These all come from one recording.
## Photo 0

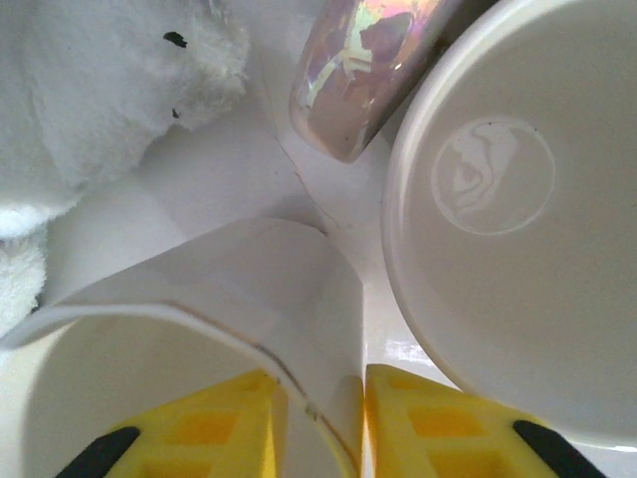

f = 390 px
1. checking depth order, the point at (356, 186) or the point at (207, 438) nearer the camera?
The point at (207, 438).
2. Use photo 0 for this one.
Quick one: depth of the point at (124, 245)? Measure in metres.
Around 0.193 meters.
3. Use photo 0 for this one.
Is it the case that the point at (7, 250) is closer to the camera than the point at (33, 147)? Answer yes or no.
No.
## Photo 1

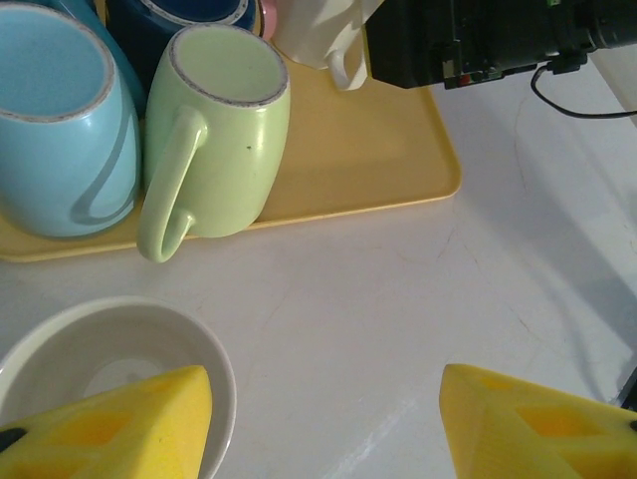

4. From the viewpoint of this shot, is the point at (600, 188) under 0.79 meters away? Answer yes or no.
Yes.
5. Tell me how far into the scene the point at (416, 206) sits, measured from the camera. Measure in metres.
Around 0.356 meters.
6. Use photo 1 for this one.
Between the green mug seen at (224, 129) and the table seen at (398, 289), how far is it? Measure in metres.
Around 0.199 meters.
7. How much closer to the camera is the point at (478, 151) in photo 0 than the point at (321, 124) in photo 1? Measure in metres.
0.184 meters.
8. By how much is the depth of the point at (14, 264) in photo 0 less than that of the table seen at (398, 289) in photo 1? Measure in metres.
0.157 meters.
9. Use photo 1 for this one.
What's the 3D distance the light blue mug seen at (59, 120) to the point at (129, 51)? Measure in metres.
Around 0.098 meters.
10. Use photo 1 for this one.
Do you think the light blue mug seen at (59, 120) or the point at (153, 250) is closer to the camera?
The light blue mug seen at (59, 120).
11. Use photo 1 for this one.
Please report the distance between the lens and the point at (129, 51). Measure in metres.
Around 0.226 meters.
